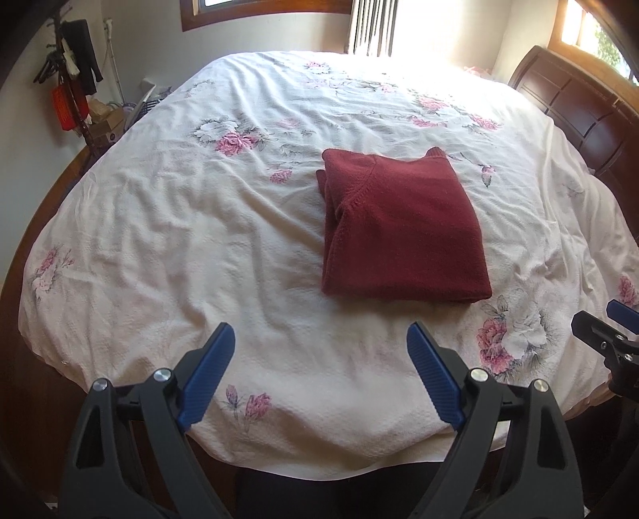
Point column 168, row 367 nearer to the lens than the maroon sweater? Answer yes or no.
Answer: Yes
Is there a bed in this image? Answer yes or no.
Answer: Yes
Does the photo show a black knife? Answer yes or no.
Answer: No
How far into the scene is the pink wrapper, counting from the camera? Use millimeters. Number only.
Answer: No pink wrapper in view
